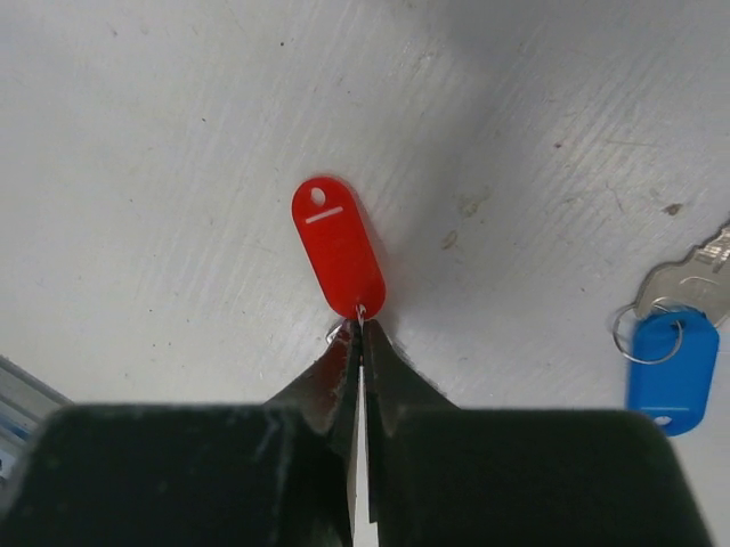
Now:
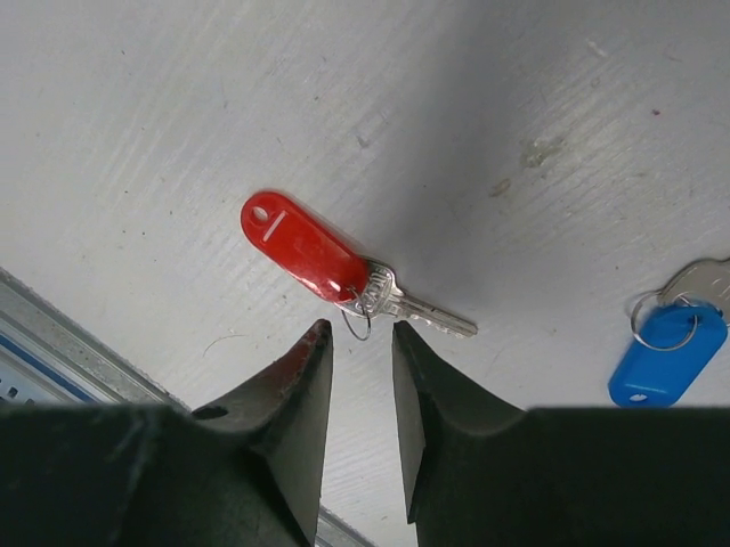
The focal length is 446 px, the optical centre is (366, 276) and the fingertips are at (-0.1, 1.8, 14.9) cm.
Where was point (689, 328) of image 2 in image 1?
[676, 335]
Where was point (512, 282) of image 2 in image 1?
[490, 323]
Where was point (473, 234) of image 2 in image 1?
[440, 286]
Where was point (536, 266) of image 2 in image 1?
[507, 304]
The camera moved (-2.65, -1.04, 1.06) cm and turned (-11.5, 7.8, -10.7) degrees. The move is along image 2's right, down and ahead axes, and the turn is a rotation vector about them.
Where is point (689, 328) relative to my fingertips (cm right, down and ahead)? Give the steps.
Match in image 1: (676, 335)
Lens distortion: small
Corrected for the turn = (676, 335) rotated by (11.5, -7.8, 10.7) degrees = (583, 290)
Parallax in x = 583 - 689 = -106 px
Pixels from centre = 583 - 366 = 217 px
Depth = (focal length · move right - pixels from centre · move ahead) / parallax = (446 · (-2.65) - 217 · 1.06) / (-106) = (-1181.9 - 230.02) / (-106) = -1411.92 / (-106) = 13.3 cm
Right of the camera ≈ 9.8 cm
Down from the camera ≈ 1.6 cm
From the fingertips = (right, down, depth) - fingertips = (9.8, 1.6, 13.3) - (-0.1, 1.8, 14.9) = (9.9, -0.2, -1.6) cm
Would closing now pinch that exact spot? no
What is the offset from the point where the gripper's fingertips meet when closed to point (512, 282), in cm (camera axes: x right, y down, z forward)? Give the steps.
Match in image 1: (490, 323)
Lens distortion: small
Corrected for the turn = (490, 323) rotated by (11.5, -7.8, 10.7) degrees = (424, 249)
Parallax in x = 424 - 512 = -88 px
Pixels from centre = 424 - 366 = 58 px
Depth = (focal length · move right - pixels from centre · move ahead) / parallax = (446 · (-2.65) - 58 · 1.06) / (-88) = (-1181.9 - 61.48) / (-88) = -1243.38 / (-88) = 14.1 cm
Right of the camera = (x - centre x) · depth / focal length = (512 - 366) · 14.1 / 446 = 4.6 cm
Down from the camera = (y - centre y) · depth / focal length = (282 - 276) · 14.1 / 446 = 0.2 cm
From the fingertips = (right, down, depth) - fingertips = (4.6, 0.2, 14.1) - (-0.1, 1.8, 14.9) = (4.7, -1.6, -0.8) cm
Would closing now pinch that exact spot? maybe
